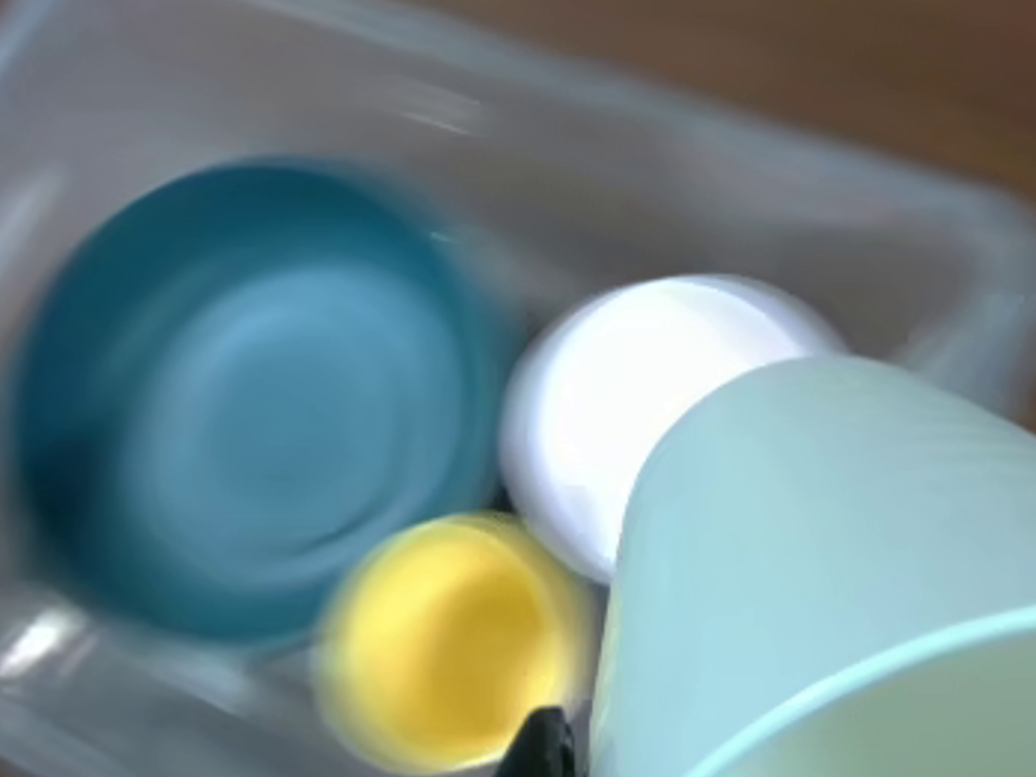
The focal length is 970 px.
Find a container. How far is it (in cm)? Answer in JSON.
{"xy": [177, 58], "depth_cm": 41.6}
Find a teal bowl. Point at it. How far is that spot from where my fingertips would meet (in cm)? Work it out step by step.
Where the fingertips would meet: pixel (611, 753), depth ≈ 9.5 cm
Teal bowl: pixel (260, 361), depth ≈ 42.7 cm
Forward = object depth - fingertip depth = 42.7 - 9.5 = 33.2 cm
Right of the fingertips ≈ -15.6 cm
Down from the fingertips ≈ -5.1 cm
Total distance = √(forward² + right² + down²) = √(33.2² + (-15.6)² + (-5.1)²) = 37.0 cm
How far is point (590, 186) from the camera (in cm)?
39.2
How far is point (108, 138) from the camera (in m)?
0.42
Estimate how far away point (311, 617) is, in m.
0.36
